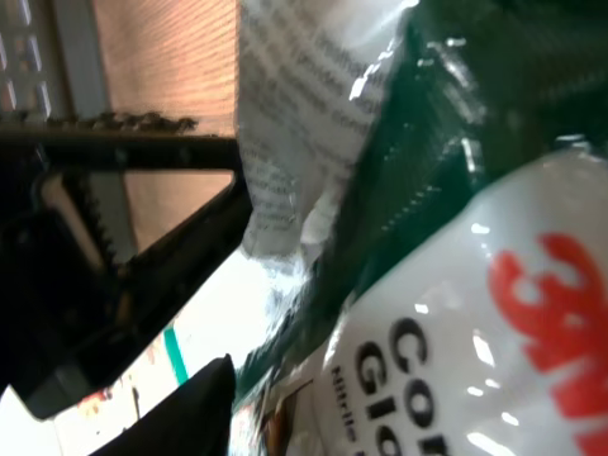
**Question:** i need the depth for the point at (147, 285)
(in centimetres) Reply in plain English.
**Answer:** Maybe 11.0 centimetres.

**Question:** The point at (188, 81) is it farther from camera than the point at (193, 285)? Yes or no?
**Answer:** yes

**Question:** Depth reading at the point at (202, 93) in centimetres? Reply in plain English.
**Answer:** Its depth is about 19.2 centimetres.

